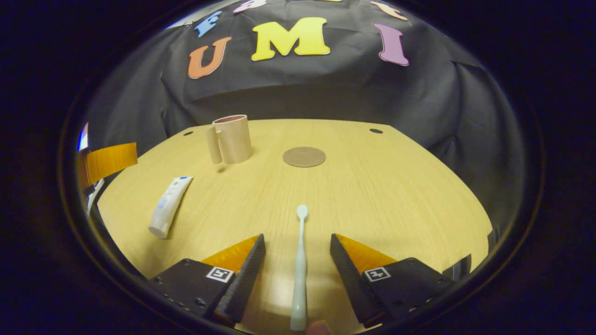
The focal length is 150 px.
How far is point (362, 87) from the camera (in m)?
0.474
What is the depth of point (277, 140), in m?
0.380
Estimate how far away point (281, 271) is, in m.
0.107
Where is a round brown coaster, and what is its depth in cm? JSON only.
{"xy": [303, 156], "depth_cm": 29.4}
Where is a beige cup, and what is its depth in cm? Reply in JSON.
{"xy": [228, 136], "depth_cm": 24.2}
